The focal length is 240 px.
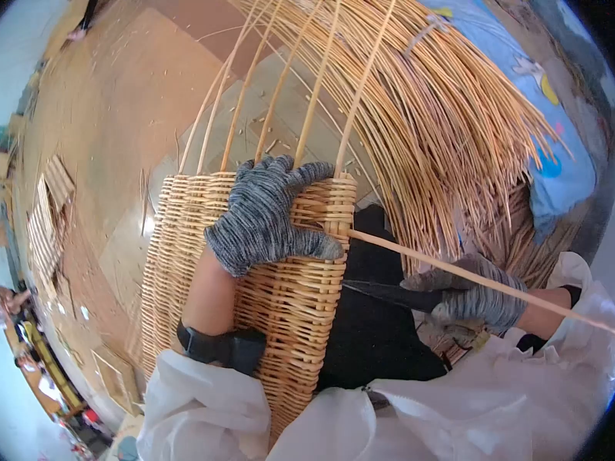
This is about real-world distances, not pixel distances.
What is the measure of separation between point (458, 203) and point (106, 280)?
1.541 metres

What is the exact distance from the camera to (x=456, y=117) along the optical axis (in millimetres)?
525

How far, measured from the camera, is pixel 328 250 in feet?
0.699

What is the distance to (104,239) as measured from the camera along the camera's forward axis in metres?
0.850

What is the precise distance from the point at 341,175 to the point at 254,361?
234 mm

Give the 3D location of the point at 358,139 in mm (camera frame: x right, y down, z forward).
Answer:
(154, -268, 648)

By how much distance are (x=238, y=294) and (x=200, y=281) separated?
0.236ft

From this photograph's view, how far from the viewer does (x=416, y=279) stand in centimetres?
20.6

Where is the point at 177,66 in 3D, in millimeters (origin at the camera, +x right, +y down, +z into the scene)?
(-501, -671, 671)

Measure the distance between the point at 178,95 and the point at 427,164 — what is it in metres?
0.891

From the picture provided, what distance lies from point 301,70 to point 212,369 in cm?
80.0

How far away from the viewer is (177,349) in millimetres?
214

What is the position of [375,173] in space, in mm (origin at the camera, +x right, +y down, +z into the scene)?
(199, -166, 651)

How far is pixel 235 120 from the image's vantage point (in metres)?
0.303

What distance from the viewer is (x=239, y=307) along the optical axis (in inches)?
10.66

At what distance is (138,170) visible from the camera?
29.98 inches

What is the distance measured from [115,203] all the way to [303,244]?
3.510 ft

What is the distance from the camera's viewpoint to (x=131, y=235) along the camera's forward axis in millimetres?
808
